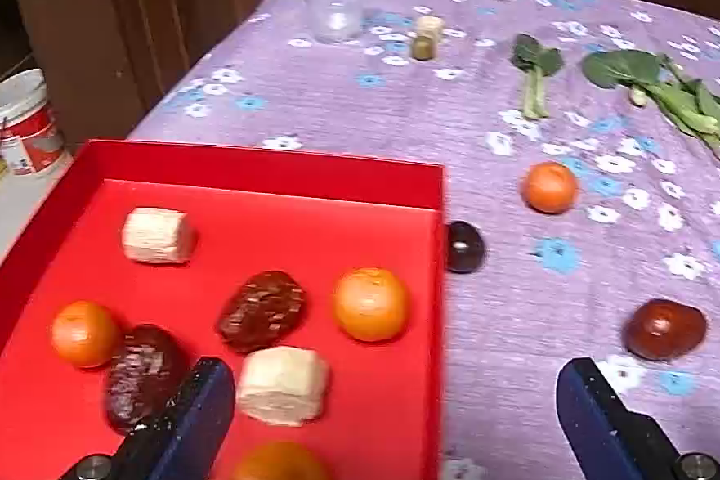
Exceeds 0.6in in width: the wrinkled brown date at [265, 311]? True or false?
true
What's the depth to the red tray at [11, 418]? Give it in inches.
7.1in
If you stretched a string from the red tray at [11, 418] straight to the wrinkled brown date at [265, 311], how long would it be? Give it in inches.
5.8in
